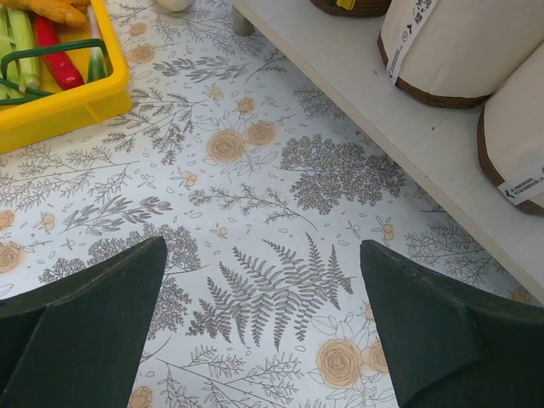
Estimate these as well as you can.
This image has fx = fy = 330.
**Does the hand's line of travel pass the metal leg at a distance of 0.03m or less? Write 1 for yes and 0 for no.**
0

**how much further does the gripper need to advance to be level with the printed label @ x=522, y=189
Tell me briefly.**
Roughly 0.09m.

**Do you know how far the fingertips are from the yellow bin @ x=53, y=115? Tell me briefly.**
0.29m from the fingertips.

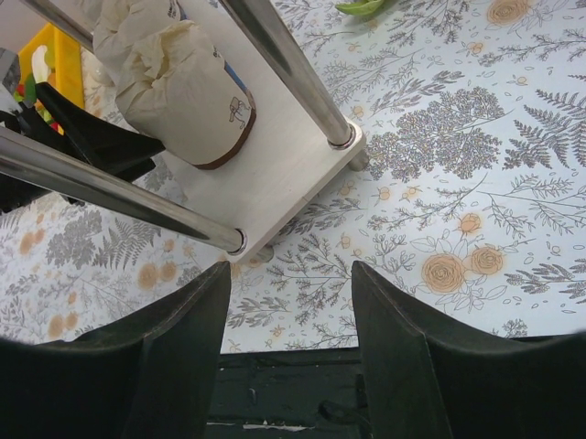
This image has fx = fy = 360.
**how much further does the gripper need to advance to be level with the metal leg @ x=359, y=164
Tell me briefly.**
Roughly 0.24m.

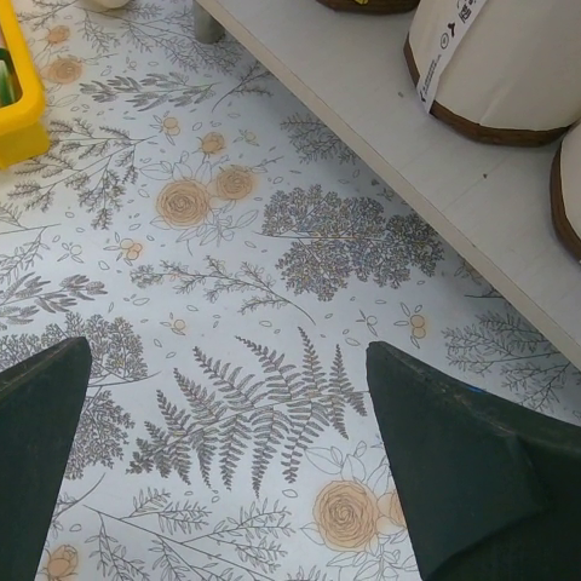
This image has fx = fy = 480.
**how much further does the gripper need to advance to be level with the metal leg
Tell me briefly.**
Roughly 0.33m.

